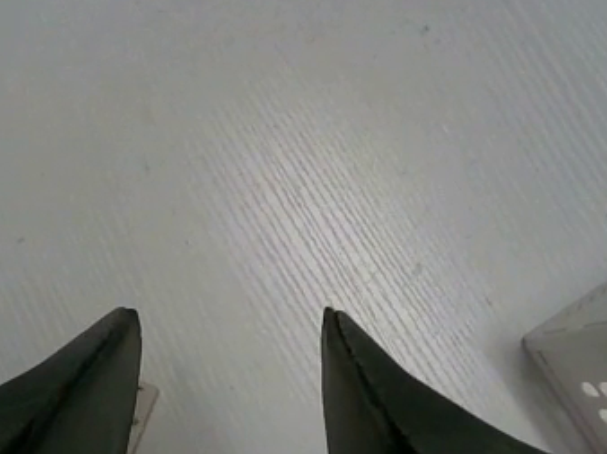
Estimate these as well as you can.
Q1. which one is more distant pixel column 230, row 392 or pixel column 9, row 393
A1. pixel column 230, row 392

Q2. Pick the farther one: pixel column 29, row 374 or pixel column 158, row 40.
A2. pixel column 158, row 40

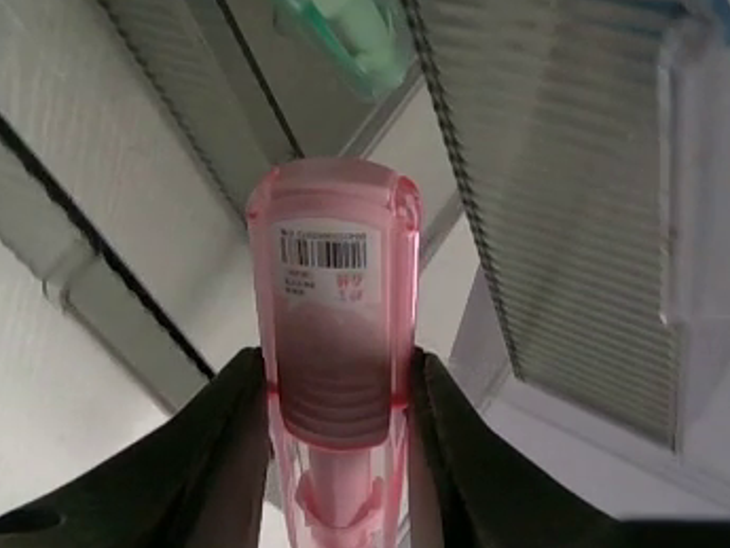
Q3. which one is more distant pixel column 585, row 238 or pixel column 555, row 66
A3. pixel column 585, row 238

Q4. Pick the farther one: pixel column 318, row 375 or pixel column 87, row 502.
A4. pixel column 318, row 375

